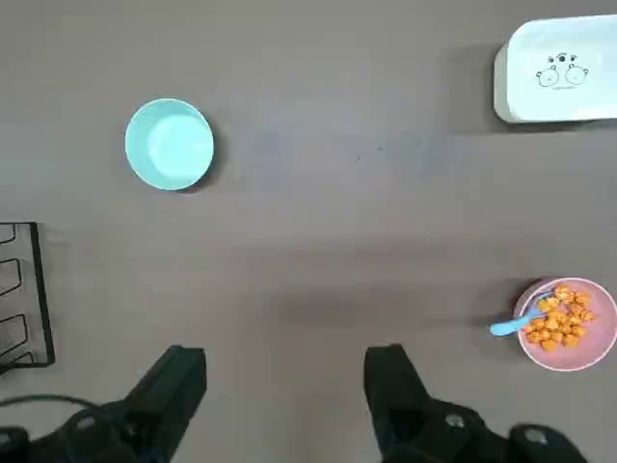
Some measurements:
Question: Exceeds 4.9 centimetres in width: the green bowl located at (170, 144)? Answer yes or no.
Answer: Yes.

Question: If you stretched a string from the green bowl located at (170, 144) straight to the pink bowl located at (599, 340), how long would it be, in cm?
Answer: 66.8 centimetres.

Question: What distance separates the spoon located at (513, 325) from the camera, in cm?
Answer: 49.5 centimetres.

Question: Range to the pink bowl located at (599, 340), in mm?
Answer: 518 millimetres.

